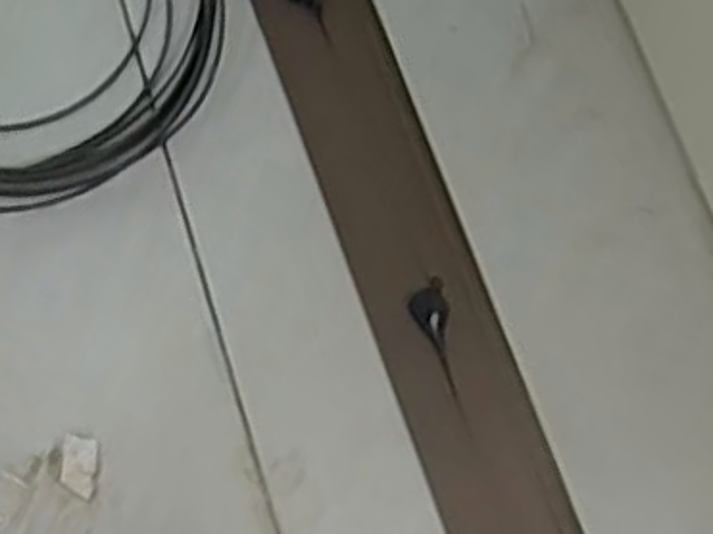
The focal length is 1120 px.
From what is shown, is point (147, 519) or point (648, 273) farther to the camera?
point (648, 273)

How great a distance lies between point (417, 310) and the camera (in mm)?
553

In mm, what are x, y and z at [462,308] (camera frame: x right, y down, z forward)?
(48, 20, 555)

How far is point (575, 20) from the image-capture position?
612 millimetres

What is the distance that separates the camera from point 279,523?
0.522 meters

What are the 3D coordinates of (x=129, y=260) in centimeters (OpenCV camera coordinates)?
(-11.1, -0.3, 53.9)

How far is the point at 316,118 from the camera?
57.0 centimetres

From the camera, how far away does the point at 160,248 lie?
542 mm

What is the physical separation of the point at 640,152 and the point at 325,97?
158 millimetres

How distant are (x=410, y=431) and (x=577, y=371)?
0.090m

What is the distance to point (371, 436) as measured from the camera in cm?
53.7

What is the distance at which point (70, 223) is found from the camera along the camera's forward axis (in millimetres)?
537

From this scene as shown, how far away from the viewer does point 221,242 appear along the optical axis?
549 millimetres

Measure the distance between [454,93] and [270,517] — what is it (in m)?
0.235

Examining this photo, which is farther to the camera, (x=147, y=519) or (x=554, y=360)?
(x=554, y=360)

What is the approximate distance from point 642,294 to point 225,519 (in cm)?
23.0

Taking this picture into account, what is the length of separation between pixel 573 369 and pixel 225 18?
0.243m

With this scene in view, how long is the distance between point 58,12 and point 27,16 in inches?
0.64

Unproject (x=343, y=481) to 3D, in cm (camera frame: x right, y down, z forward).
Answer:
(-0.8, 10.0, 53.0)

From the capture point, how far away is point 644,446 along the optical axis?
0.558 metres
